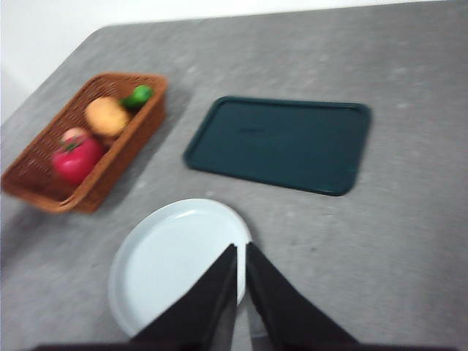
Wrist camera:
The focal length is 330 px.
Q: Horizontal alignment with the tray at pixel (304, 145) requires moving which way, left or right?
A: right
Q: The tray at pixel (304, 145): how far in front of the fingers, along the direction the hand points (inches)? Write numbers in words.
A: fourteen inches
Q: how far in front of the tool tip is the white plate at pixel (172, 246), along the approach
Use inches. Write numbers in words.
A: eleven inches
